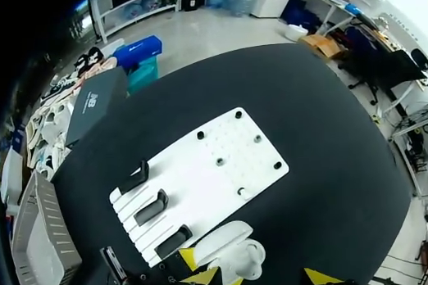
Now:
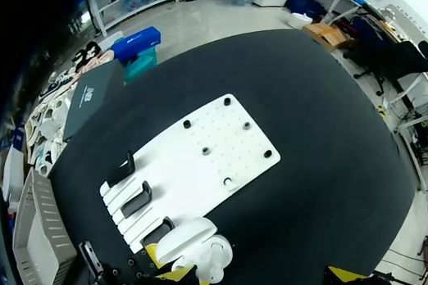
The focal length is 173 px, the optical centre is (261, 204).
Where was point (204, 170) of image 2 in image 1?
[219, 180]
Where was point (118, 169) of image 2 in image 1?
[130, 177]
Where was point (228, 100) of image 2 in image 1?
[239, 113]
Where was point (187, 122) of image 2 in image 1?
[200, 133]
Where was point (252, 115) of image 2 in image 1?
[262, 128]
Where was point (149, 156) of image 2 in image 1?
[163, 164]
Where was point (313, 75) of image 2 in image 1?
[315, 90]
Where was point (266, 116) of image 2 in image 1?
[275, 129]
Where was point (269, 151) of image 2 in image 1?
[279, 163]
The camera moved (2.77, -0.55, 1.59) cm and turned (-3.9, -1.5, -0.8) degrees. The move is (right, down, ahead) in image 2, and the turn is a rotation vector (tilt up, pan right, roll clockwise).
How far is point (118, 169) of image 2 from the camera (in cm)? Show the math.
Match in image 1: (130, 177)
Lens distortion: too large to triangulate
Depth ≈ 19.9 cm
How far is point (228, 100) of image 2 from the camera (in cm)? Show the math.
Match in image 1: (239, 113)
Lens distortion: too large to triangulate
Depth ≈ 25.6 cm
